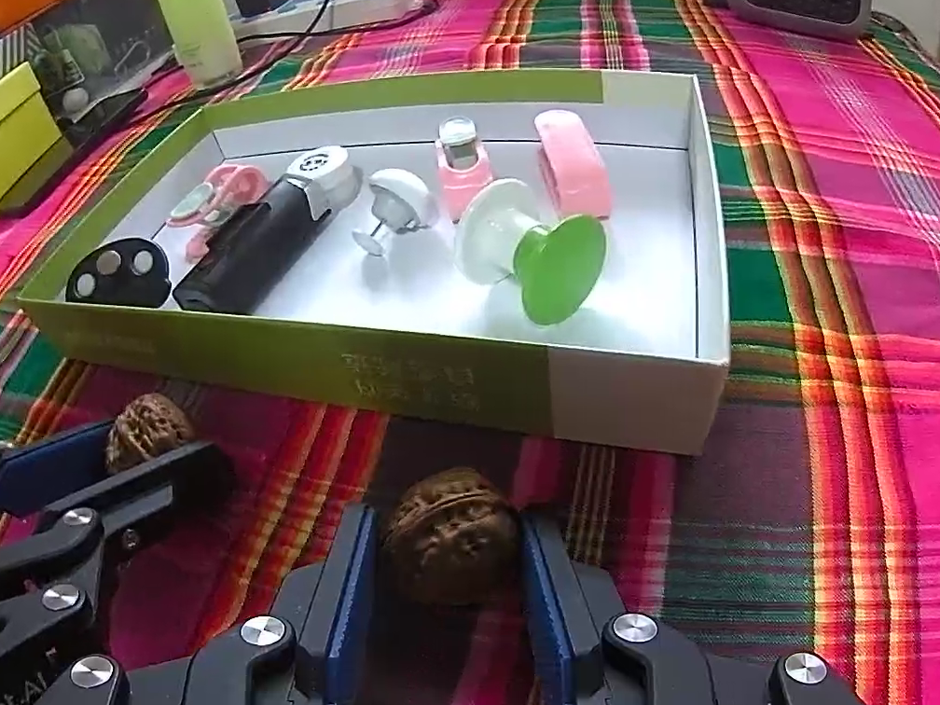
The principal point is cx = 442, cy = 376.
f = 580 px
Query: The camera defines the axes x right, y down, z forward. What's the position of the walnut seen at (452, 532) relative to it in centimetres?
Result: 0.2, 3.0, 10.8
